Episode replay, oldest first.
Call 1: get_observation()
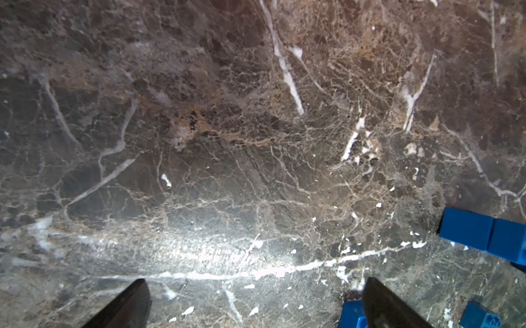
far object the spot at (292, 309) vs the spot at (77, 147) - The spot at (292, 309)
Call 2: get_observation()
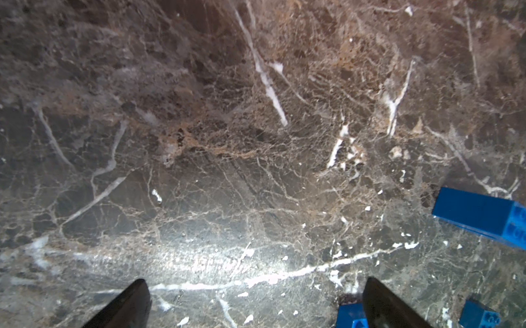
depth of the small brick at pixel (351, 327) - 20.4 centimetres
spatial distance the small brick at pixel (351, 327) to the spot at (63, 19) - 30.6 centimetres
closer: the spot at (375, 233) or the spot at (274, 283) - The spot at (274, 283)
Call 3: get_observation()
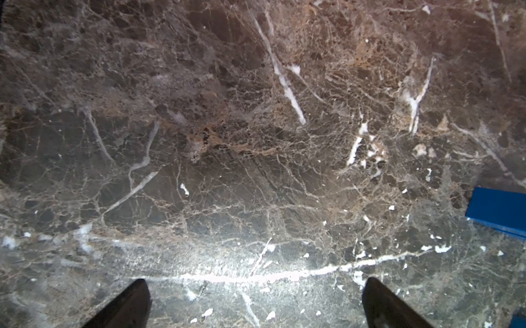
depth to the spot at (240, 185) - 17.4 centimetres
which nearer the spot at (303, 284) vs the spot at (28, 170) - The spot at (28, 170)
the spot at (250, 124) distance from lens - 17.3 centimetres
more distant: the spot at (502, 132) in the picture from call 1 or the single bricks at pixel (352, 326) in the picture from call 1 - The spot at (502, 132) in the picture from call 1
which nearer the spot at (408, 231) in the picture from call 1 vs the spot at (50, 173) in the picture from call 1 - The spot at (50, 173) in the picture from call 1
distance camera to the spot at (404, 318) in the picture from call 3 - 7.4 centimetres
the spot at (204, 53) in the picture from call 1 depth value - 13.9 centimetres
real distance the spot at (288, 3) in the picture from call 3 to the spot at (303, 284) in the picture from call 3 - 22.1 centimetres
